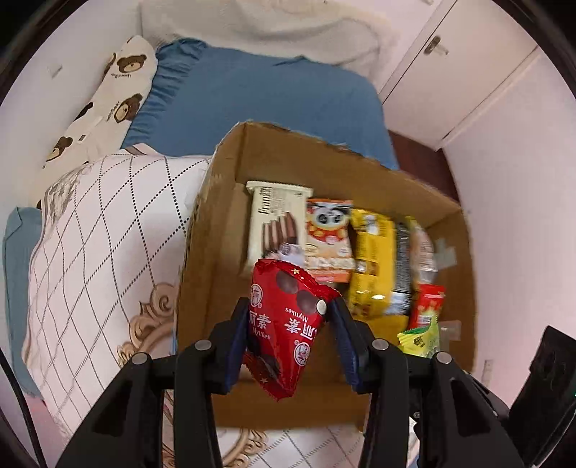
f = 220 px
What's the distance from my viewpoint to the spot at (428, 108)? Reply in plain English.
As far as I can tell, the spot at (428, 108) is 124.7 cm from the camera.
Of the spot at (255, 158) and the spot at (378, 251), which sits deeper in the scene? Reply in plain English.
Out of the spot at (255, 158) and the spot at (378, 251), the one further from the camera is the spot at (378, 251).
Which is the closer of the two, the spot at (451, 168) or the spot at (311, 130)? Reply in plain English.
Between the spot at (451, 168) and the spot at (311, 130), the lens is nearest to the spot at (311, 130).
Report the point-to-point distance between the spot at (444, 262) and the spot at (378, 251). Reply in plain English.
Going straight from the spot at (444, 262) to the spot at (378, 251) covers 12.2 cm.
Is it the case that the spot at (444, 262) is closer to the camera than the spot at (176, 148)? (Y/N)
Y.
